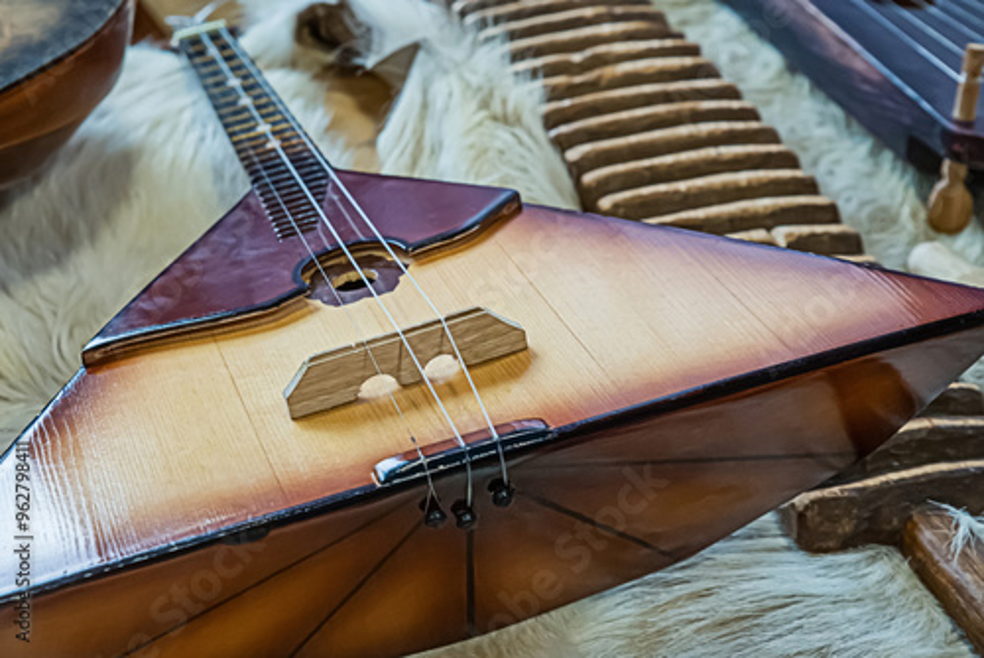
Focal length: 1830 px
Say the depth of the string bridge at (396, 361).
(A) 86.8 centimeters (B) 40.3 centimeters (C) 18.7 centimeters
A

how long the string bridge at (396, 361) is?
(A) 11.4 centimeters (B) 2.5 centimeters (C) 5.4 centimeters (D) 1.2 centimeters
A

